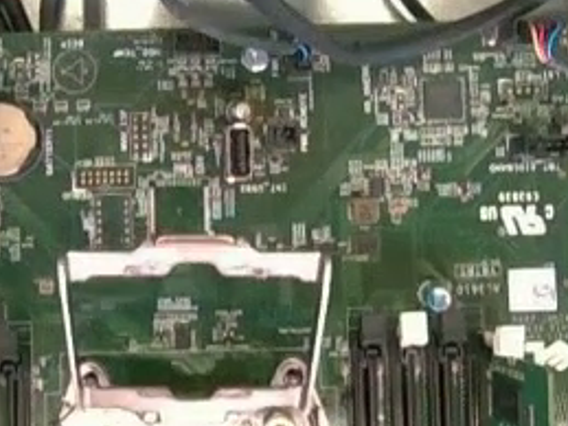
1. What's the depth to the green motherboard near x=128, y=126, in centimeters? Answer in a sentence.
The camera is separated from the green motherboard near x=128, y=126 by 23.8 cm.
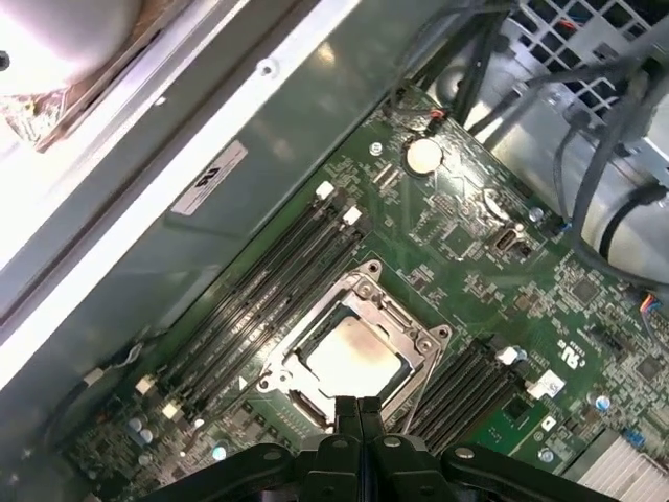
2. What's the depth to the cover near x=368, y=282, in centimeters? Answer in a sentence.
The camera is separated from the cover near x=368, y=282 by 23.7 cm.
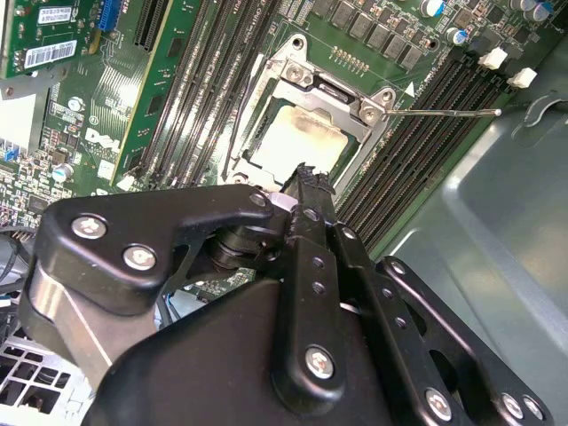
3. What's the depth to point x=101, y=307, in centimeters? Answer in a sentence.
The camera is separated from point x=101, y=307 by 6.6 cm.
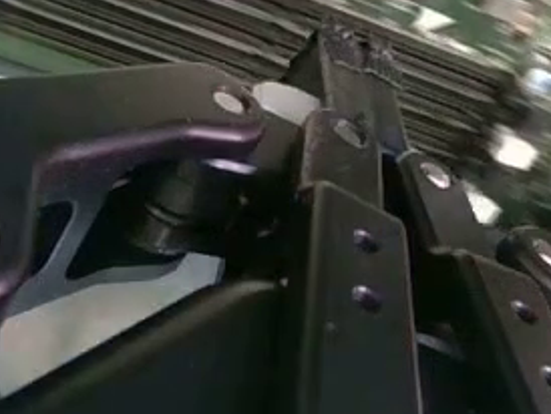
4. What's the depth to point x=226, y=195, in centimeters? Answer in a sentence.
The camera is separated from point x=226, y=195 by 11.0 cm.
